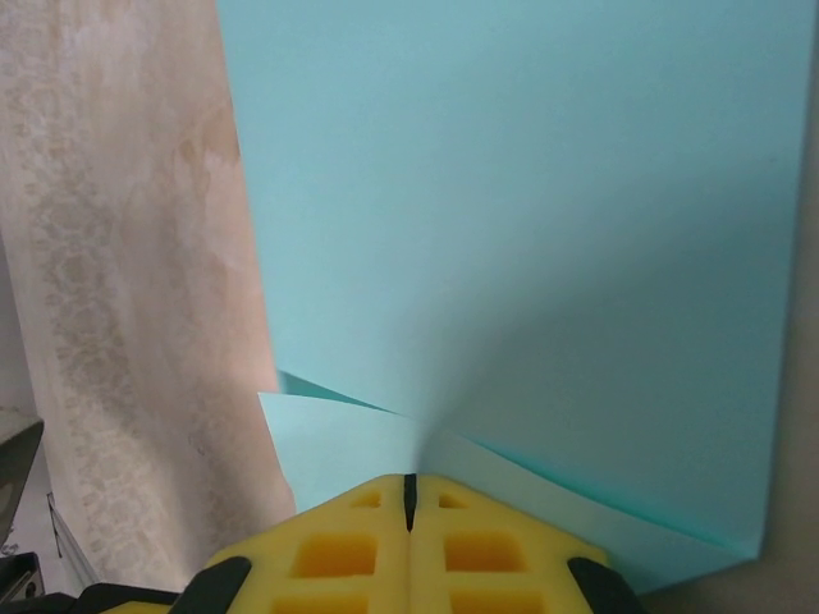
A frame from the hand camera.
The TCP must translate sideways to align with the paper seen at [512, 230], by 1.4 centimeters to the right.
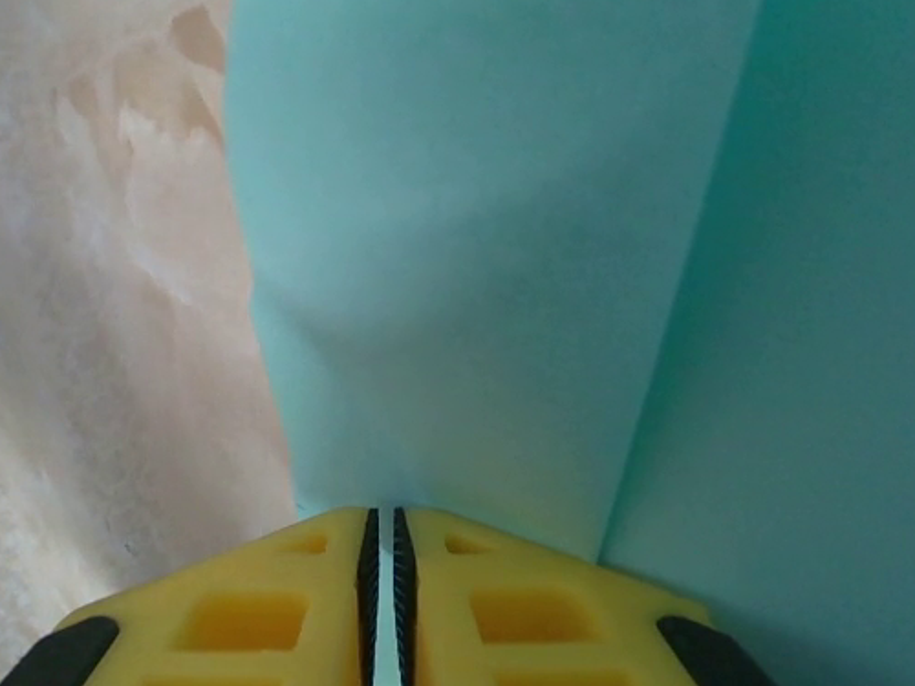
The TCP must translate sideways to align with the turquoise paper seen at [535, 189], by 1.4 centimeters to the right.
